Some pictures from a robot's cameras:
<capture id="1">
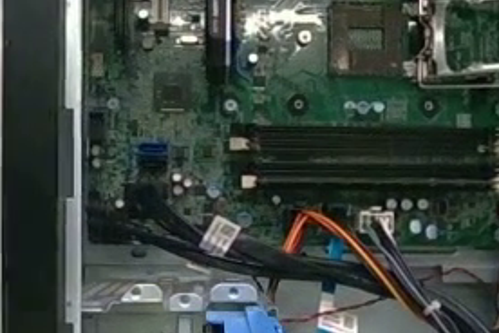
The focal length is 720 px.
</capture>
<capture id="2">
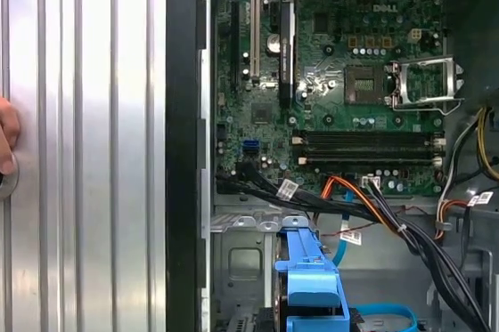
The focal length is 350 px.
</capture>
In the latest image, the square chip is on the right.
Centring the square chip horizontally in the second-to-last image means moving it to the left.
